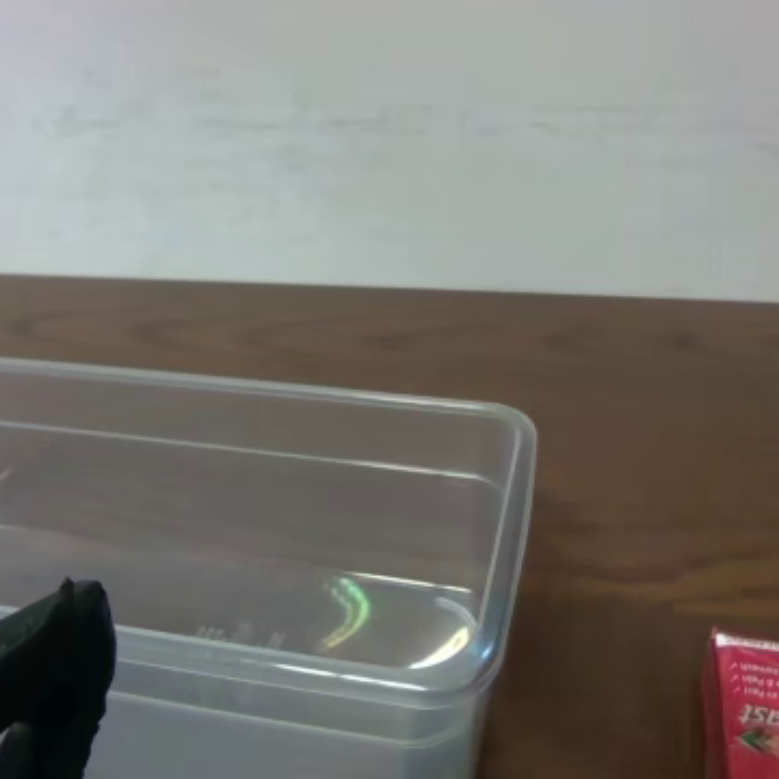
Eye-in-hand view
Toward which side of the picture must the container at (288, 518) be pushed to come into line with the gripper?
Answer: right
Do your fingertips sit right of the red box at (764, 745)? True or false?
Answer: false
The red box at (764, 745) is fixed. To meet it, should the container at (288, 518) go farther from the camera or closer to the camera? Reply with one of those two words.
Answer: closer
